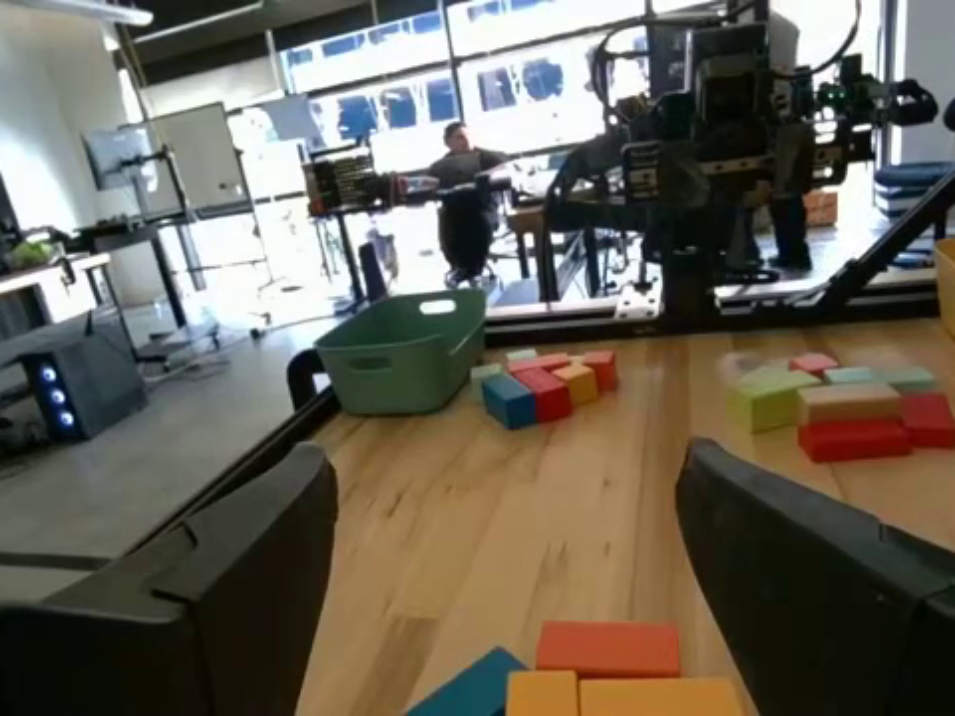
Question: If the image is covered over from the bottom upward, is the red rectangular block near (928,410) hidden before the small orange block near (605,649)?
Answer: no

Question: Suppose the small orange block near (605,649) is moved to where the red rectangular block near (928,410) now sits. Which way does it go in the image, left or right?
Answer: right

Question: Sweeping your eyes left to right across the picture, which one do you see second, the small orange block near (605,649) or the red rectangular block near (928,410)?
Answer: the red rectangular block

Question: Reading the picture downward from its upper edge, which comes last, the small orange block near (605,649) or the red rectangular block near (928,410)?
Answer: the small orange block

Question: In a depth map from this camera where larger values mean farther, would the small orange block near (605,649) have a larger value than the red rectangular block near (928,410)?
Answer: no

